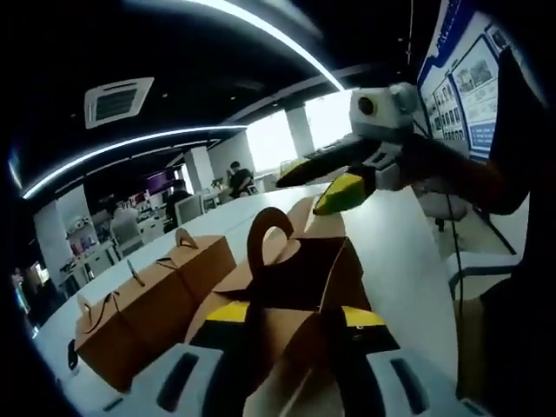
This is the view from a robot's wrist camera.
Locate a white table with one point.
(408,261)
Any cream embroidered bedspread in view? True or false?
false
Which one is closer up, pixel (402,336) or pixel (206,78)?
pixel (402,336)
